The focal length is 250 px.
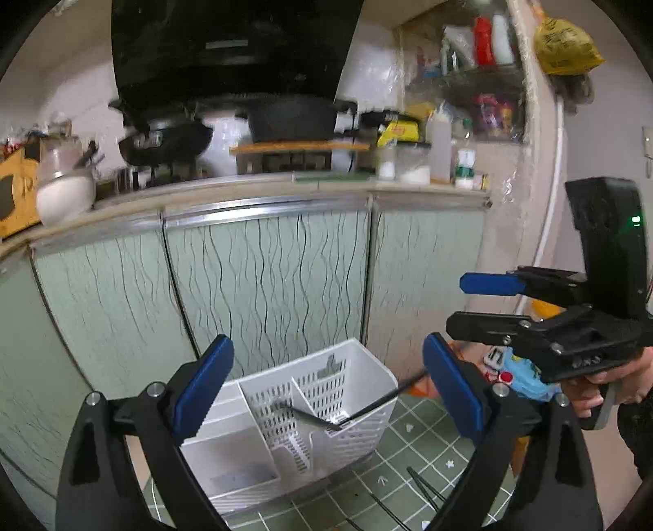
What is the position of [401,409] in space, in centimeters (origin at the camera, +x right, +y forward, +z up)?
(12.9, 37.2, -23.9)

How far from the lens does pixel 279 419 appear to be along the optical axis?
0.863 ft

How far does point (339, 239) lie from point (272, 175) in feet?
0.733

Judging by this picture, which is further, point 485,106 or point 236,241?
point 485,106

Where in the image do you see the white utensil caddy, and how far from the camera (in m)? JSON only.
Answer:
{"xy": [359, 438], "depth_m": 0.219}

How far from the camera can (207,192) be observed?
436 mm

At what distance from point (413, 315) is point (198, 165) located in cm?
98.0

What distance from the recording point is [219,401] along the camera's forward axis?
0.609 ft

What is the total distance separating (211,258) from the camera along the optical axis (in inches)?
18.89

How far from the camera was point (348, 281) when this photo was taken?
60.4 cm

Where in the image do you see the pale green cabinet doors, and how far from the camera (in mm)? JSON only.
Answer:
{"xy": [269, 286], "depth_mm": 547}

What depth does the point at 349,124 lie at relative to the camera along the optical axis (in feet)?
3.218

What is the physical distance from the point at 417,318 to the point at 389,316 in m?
0.115

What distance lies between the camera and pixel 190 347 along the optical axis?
537 mm

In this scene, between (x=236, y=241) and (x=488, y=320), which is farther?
(x=236, y=241)

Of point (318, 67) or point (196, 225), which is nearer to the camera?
point (196, 225)

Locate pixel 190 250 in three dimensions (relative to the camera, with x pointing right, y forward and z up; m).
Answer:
(-0.278, 0.457, 0.043)

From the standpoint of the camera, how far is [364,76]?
0.903 metres

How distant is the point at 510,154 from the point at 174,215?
2.910 ft
